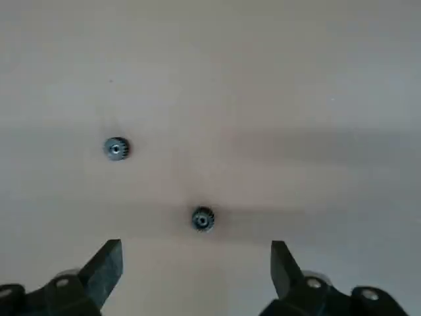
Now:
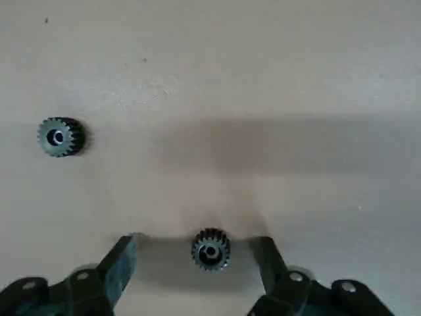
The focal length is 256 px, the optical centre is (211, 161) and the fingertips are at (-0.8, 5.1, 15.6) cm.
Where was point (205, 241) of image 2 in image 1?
[199, 214]
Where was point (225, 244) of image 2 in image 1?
[211, 216]
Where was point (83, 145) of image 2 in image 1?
[129, 153]
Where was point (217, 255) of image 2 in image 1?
[206, 222]
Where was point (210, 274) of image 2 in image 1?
[201, 235]
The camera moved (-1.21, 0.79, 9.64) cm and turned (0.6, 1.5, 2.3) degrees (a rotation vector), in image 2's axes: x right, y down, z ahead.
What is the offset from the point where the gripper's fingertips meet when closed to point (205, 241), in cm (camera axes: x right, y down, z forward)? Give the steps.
Match in image 1: (199, 214)
Lens distortion: small
Without the rotation = (199, 214) rotated by (-0.6, -1.5, -2.3) degrees = (194, 217)
Parallax in y = 217 - 241 = -24 px
Pixels from centre = 217 - 161 = 56 px
Depth = (focal length × move down - pixels from centre × move ahead) / parallax = (256 × 0.79 - 56 × 9.64) / (-24) = (202.24 - 539.84) / (-24) = -337.6 / (-24) = 14.1 cm
Right of the camera = (x - centre x) × depth / focal length = (205 - 211) × 14.1 / 256 = -0.3 cm
Down from the camera = (y - centre y) × depth / focal length = (241 - 161) × 14.1 / 256 = 4.4 cm
From the fingertips = (right, down, depth) - fingertips = (-0.3, 4.4, 14.1) - (-0.8, 5.1, 15.6) = (0.5, -0.7, -1.5) cm
Between the fingers? yes
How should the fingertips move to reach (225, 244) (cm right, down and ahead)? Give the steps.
Match in image 1: (211, 216)
Lens distortion: small
Without the rotation = (211, 216) rotated by (-0.6, -1.5, -2.3) degrees = (207, 219)
Parallax in y = 219 - 244 = -25 px
Pixels from centre = 219 - 161 = 58 px
Depth = (focal length × move down - pixels from centre × move ahead) / parallax = (256 × 0.79 - 58 × 9.64) / (-25) = (202.24 - 559.12) / (-25) = -356.88 / (-25) = 14.3 cm
Right of the camera = (x - centre x) × depth / focal length = (225 - 211) × 14.3 / 256 = 0.8 cm
Down from the camera = (y - centre y) × depth / focal length = (244 - 161) × 14.3 / 256 = 4.6 cm
From the fingertips = (right, down, depth) - fingertips = (0.8, 4.6, 14.3) - (-0.8, 5.1, 15.6) = (1.6, -0.5, -1.3) cm
Between the fingers? yes
